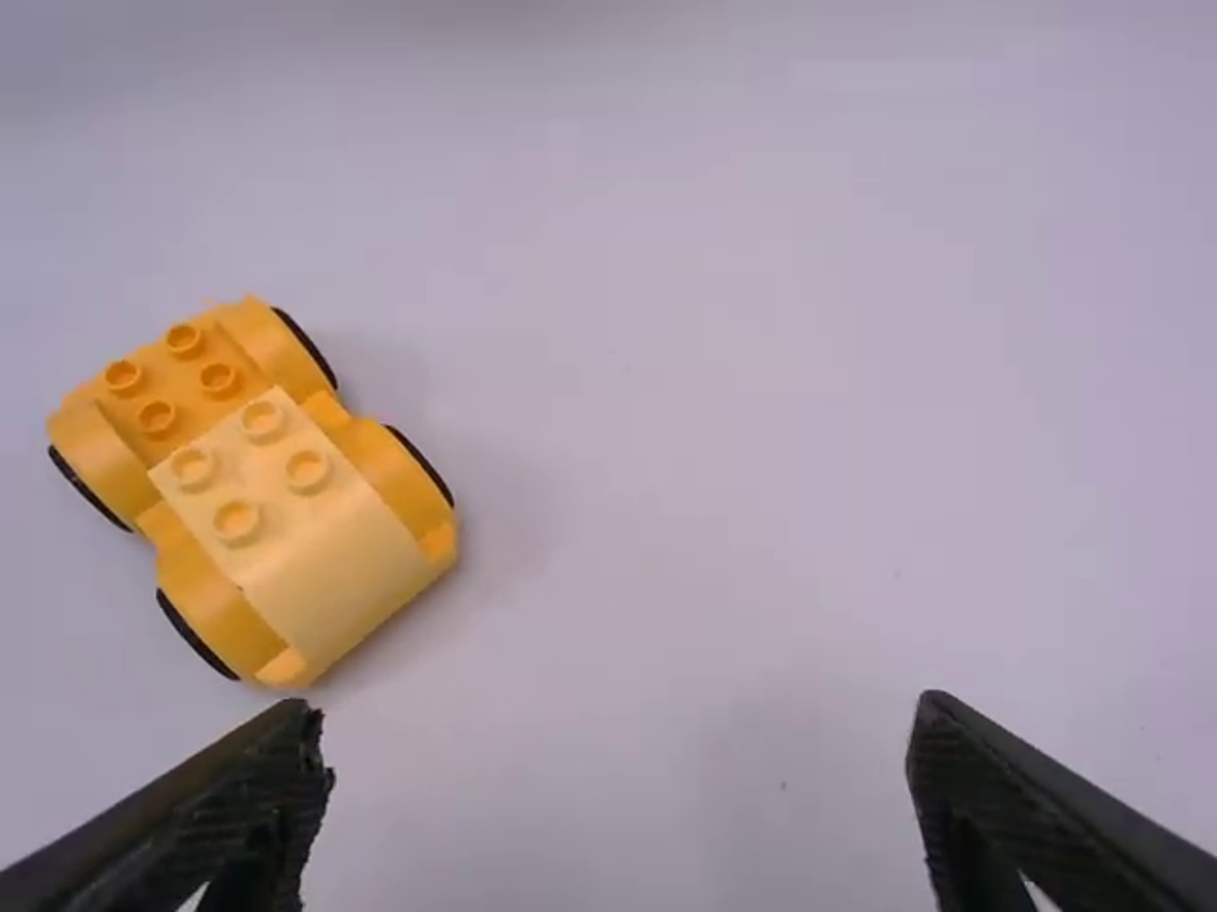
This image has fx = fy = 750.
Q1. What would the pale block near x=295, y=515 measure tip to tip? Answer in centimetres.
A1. 5.3 cm, roughly.

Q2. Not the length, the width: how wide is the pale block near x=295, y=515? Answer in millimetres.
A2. I'd put it at 31 mm.

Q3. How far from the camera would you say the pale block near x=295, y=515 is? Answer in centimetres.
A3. It's 14.9 cm away.

